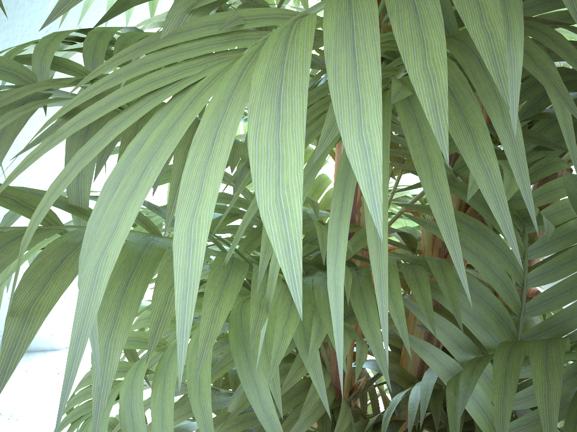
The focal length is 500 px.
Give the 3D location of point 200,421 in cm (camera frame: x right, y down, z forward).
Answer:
(-4, 9, 22)

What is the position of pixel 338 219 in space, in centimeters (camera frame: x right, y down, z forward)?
(2, 0, 20)

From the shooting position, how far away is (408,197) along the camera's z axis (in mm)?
546

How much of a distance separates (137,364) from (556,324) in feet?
0.83

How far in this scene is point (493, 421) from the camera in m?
0.30

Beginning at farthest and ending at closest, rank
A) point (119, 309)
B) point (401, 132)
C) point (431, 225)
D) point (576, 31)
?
point (401, 132)
point (431, 225)
point (576, 31)
point (119, 309)

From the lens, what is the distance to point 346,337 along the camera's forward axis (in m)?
0.28

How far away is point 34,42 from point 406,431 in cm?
37

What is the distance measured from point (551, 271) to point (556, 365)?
0.12 meters

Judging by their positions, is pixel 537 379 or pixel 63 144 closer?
pixel 537 379

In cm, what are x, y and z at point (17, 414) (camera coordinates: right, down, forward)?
(-89, 65, 163)

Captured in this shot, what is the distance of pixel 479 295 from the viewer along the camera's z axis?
0.31 metres

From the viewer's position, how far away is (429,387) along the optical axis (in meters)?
0.29

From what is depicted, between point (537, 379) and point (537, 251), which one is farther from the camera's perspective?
point (537, 251)

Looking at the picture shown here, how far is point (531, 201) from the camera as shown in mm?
191

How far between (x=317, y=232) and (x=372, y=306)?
54 millimetres

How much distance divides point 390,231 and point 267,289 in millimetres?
155

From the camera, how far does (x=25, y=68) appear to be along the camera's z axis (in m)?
0.25

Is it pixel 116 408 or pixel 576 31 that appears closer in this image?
pixel 576 31

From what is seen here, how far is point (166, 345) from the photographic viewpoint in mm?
273

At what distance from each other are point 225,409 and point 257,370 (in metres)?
0.24

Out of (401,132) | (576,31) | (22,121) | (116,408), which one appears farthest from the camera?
(116,408)

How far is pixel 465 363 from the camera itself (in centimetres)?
30
